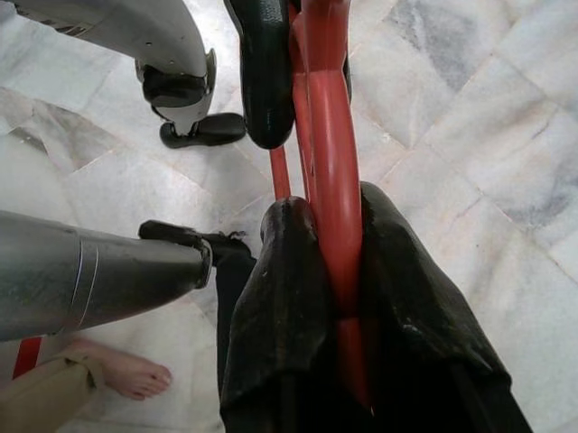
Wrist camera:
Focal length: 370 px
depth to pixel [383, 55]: 81.0 centimetres
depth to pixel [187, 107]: 50.9 centimetres
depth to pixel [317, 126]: 7.3 centimetres
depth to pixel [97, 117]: 80.3 centimetres
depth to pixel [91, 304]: 28.8 centimetres
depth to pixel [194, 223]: 77.8 centimetres
